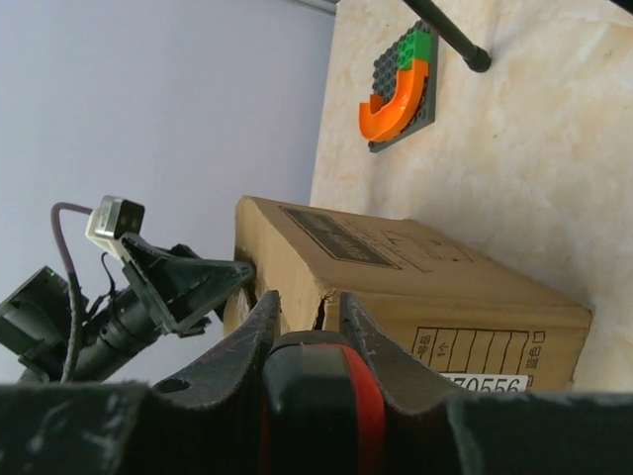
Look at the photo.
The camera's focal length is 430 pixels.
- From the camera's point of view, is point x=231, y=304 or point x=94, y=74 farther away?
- Point x=94, y=74 lies farther out.
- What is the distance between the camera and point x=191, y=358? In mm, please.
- Looks like 797 mm.
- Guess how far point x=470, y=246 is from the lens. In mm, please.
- The depth is 374 mm.
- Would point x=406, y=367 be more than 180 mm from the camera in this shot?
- no
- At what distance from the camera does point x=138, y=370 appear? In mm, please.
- The camera is 768 mm from point x=138, y=370.
